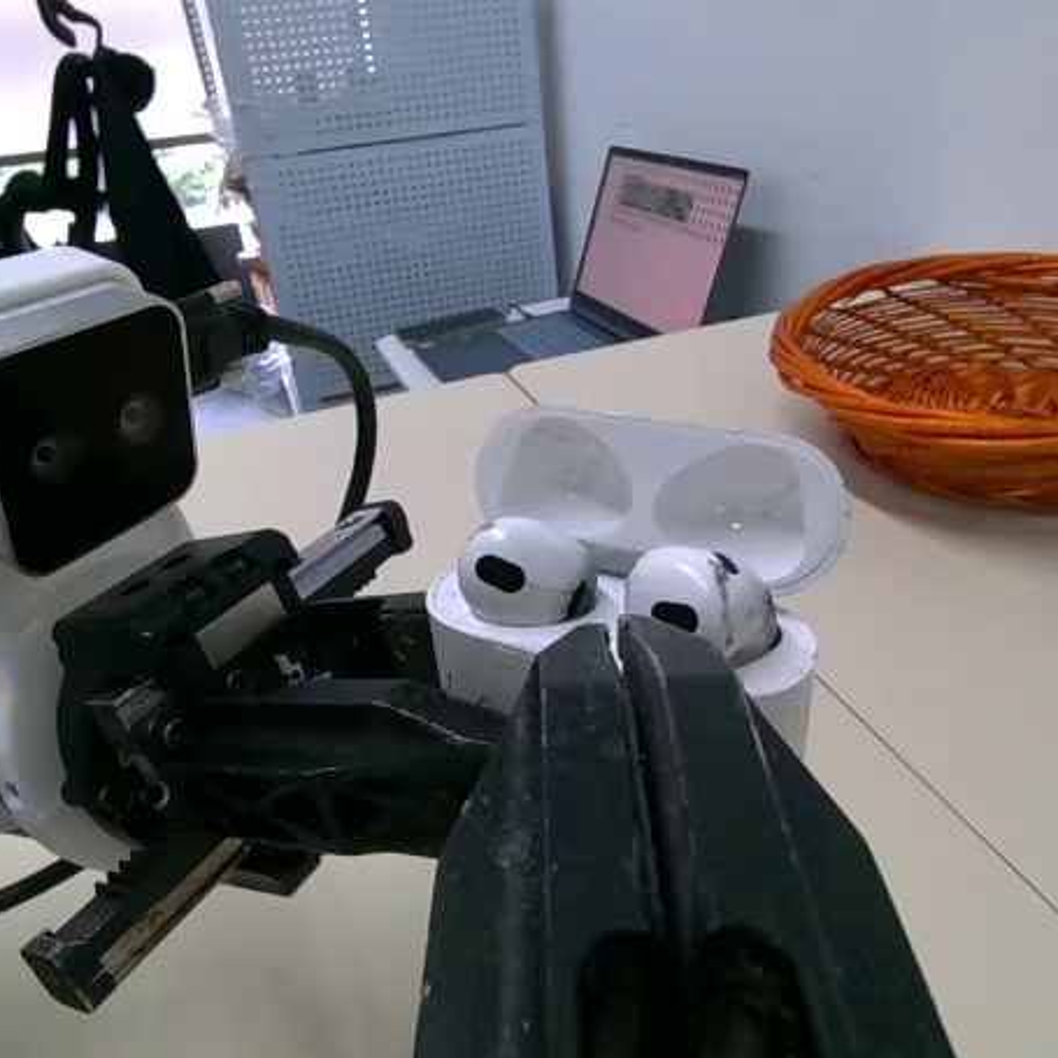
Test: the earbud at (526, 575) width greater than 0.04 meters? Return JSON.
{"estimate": false}
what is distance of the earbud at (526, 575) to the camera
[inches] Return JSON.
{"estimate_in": 5.0}
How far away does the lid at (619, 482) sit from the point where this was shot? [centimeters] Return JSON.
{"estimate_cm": 14.0}
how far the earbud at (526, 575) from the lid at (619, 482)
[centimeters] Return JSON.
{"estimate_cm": 2.3}
